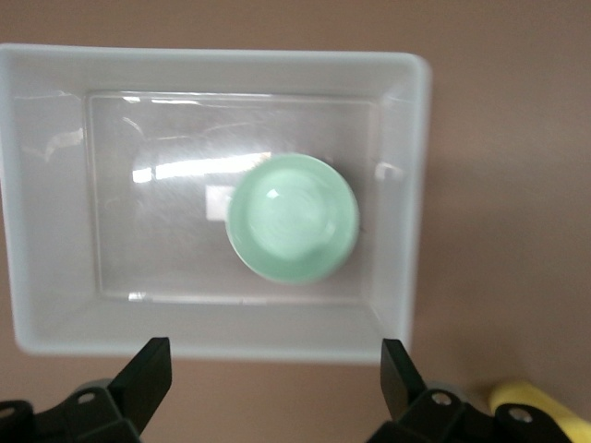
How far to go forward till I'm level with the small white square label?
(A) 6 cm (B) 11 cm (C) 21 cm
C
How far are the tips of the gripper jaws from the green bowl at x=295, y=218?
(A) 12 cm (B) 22 cm (C) 7 cm
B
Estimate the left/right move needed to align the gripper with the small white square label.
(A) 7 cm left (B) 7 cm right
A
To point my fingers straight at the small white square label, up or down in my image?
(A) up (B) down
A
